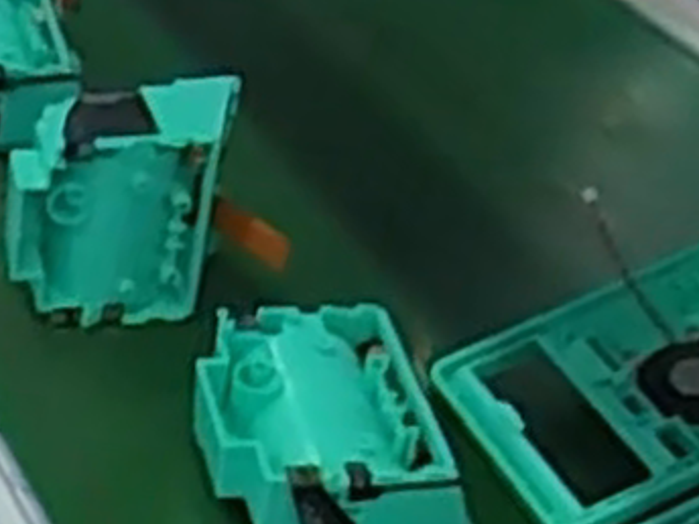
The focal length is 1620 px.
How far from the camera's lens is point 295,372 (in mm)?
492

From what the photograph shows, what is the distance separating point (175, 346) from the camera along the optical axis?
1.765ft

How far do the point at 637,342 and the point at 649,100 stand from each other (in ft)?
0.828

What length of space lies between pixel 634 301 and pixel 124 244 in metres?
0.175

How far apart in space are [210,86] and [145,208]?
0.048m

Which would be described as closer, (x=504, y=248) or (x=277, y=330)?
(x=277, y=330)

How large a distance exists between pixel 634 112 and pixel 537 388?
0.264m

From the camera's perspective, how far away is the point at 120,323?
545mm

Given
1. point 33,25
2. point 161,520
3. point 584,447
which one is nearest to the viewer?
point 161,520

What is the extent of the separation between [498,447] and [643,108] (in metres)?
0.303

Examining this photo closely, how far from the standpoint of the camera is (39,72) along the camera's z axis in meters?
0.597

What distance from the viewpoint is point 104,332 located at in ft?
1.782

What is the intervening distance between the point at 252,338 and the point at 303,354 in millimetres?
17

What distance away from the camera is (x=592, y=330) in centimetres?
56.1

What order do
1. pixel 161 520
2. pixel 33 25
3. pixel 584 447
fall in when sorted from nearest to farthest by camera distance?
1. pixel 161 520
2. pixel 584 447
3. pixel 33 25

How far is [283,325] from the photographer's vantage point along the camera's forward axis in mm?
499

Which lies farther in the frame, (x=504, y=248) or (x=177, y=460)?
(x=504, y=248)

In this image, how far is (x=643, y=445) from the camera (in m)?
0.524

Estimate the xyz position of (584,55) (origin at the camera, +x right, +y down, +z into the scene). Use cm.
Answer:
(11.6, -10.2, 81.8)

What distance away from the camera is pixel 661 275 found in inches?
22.62

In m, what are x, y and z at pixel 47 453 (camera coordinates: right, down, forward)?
(-0.094, 0.060, 0.501)

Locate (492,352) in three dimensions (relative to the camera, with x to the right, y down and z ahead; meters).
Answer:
(0.047, 0.030, 0.550)
